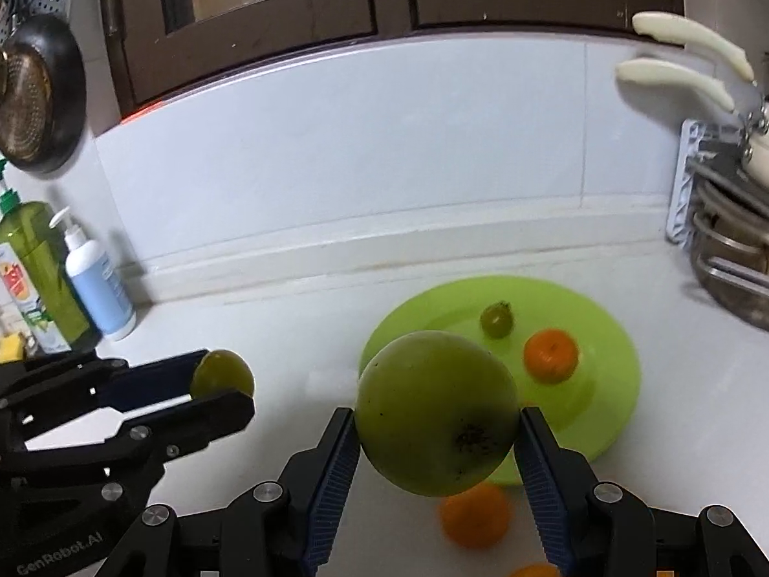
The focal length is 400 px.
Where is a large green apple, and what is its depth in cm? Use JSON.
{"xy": [436, 407], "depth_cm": 9.7}
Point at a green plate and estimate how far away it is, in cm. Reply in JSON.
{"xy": [586, 411], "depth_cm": 26.6}
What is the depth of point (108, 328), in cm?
38.7
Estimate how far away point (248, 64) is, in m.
0.370
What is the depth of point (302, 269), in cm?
45.5
